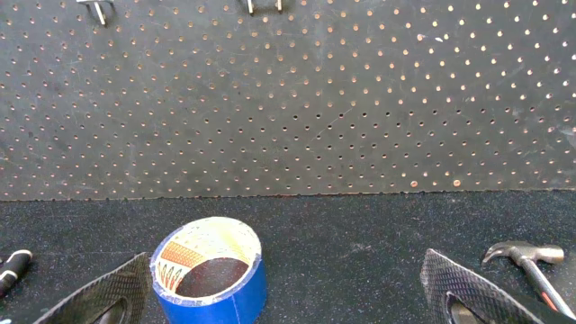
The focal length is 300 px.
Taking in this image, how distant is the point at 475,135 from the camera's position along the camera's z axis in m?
0.324

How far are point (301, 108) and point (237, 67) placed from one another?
0.081m

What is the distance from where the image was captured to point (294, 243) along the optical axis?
307 millimetres

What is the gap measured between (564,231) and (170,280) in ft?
1.255

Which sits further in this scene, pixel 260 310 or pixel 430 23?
pixel 430 23

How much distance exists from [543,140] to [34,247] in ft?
1.900

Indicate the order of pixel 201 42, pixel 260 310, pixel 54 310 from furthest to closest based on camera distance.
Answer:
pixel 201 42
pixel 260 310
pixel 54 310

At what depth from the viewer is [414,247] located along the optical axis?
0.290 meters

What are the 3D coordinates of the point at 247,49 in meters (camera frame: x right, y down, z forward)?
(-0.041, -0.119, 0.304)

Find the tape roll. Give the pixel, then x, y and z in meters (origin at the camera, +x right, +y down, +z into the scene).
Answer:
[217, 301], at (-0.049, 0.097, 0.207)

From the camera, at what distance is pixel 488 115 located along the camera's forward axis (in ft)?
1.028

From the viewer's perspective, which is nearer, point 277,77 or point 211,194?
point 277,77

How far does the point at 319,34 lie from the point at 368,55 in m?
0.054

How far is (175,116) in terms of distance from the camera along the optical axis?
0.343 m

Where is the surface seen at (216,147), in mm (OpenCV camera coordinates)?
(-84, -21, 356)

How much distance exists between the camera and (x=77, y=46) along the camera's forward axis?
316 millimetres

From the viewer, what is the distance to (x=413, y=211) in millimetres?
334

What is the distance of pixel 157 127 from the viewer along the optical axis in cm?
35.0
